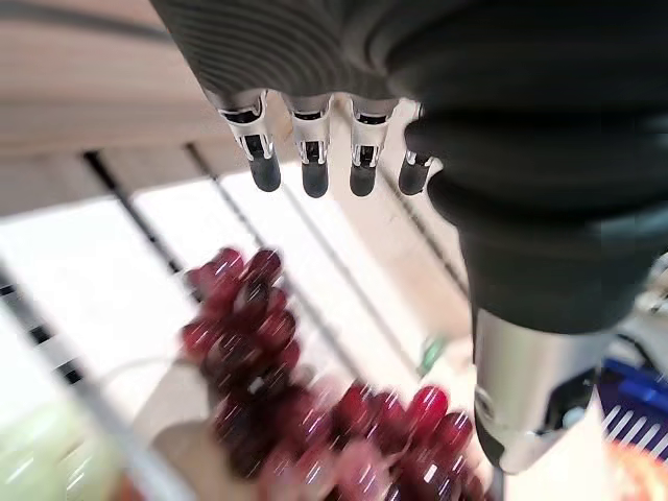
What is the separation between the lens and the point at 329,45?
61mm

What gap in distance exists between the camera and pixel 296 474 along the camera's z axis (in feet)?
0.455

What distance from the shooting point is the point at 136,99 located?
0.172 m

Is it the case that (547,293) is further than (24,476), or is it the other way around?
(24,476)

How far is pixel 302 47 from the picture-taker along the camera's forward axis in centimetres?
6.4

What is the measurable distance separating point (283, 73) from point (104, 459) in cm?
14.0

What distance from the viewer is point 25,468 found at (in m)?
0.099

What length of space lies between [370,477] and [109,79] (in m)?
0.222

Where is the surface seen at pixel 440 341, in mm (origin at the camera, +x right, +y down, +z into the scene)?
(100, 73, 333)

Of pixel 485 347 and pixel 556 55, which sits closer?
pixel 556 55

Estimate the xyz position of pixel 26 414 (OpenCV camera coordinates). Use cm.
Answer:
(-10.5, 4.8, 10.7)

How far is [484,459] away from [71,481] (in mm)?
228

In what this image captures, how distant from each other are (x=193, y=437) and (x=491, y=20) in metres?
0.163

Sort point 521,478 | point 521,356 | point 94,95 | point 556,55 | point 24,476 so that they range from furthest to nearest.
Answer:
point 521,478 → point 94,95 → point 24,476 → point 521,356 → point 556,55

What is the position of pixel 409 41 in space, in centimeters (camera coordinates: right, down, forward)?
(1.0, -3.3, 4.7)

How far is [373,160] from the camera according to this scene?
161mm

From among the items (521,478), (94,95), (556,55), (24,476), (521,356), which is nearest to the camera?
(556,55)

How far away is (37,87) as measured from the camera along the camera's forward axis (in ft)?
0.443

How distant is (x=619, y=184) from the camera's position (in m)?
0.043

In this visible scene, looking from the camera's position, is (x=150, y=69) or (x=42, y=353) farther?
(x=150, y=69)

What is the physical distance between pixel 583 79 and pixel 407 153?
0.116 m

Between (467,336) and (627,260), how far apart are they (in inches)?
13.52

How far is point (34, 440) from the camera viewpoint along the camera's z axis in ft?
0.344
